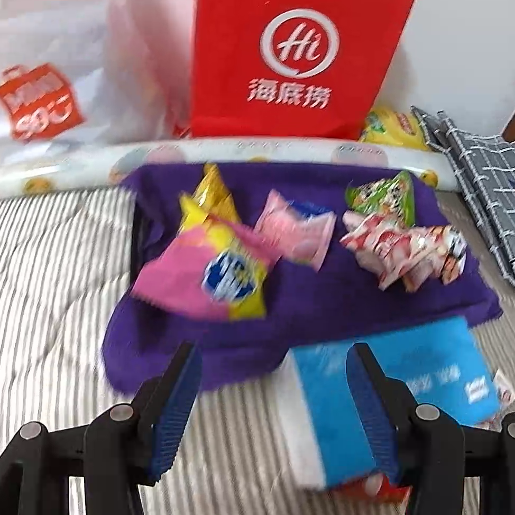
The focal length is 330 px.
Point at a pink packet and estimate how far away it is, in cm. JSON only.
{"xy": [294, 232], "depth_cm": 27.9}
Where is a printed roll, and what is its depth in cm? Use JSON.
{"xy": [226, 153], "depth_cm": 32.4}
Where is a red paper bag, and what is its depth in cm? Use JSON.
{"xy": [294, 47], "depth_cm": 29.3}
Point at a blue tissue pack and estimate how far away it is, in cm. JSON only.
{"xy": [431, 356], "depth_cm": 20.0}
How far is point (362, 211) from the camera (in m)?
0.33
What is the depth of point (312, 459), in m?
0.16
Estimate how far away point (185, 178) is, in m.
0.31
